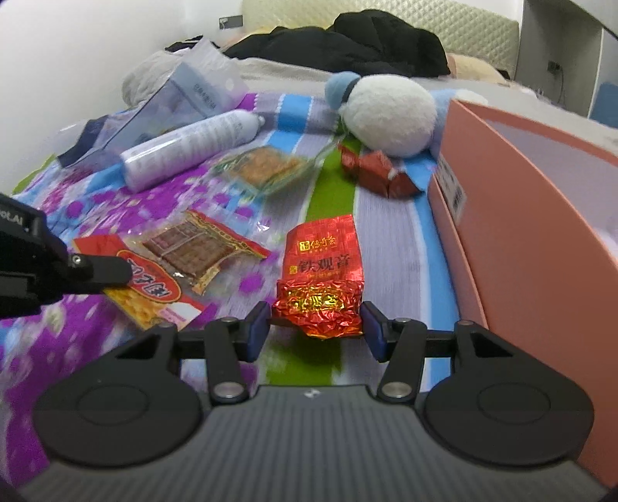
From the camera, how far is the surface at <318, 307> (mm)? Reply in plain English.
Depth: 133 mm.
From the camera, how far is the surface at <83, 265> (mm)? Reply in plain English.
Depth: 103 mm.
From the camera, how far is the surface at <259, 146> (mm)? Reply in plain English.
Depth: 395 mm.
From the camera, how far is the surface at <335, 34> (mm)? Reply in plain English.
Depth: 591 mm.
From the camera, how far is the surface at <527, 329> (mm)? Reply in plain English.
Depth: 99 mm.
From the camera, how far is the surface at <73, 206> (mm)? Reply in plain English.
Depth: 253 mm.
